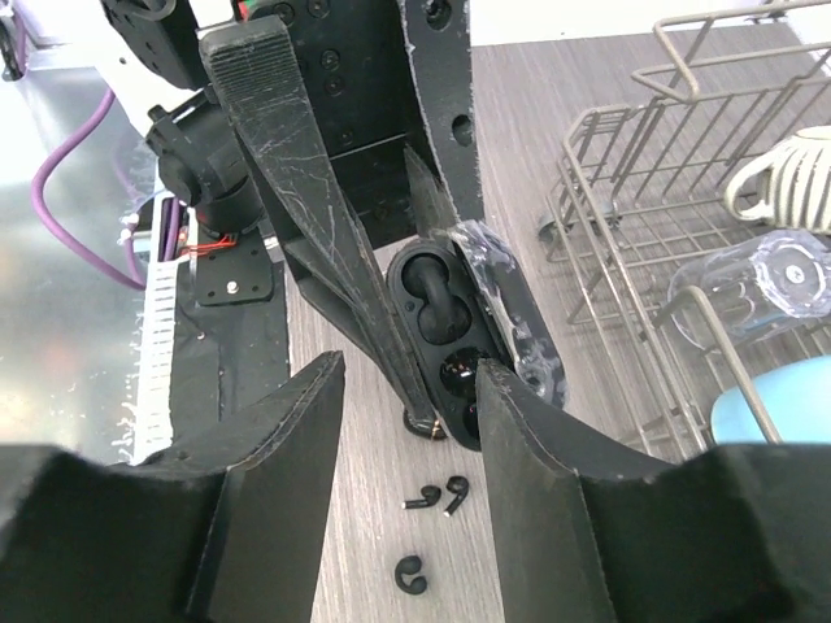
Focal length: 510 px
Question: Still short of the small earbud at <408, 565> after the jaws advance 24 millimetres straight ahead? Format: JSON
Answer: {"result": false}

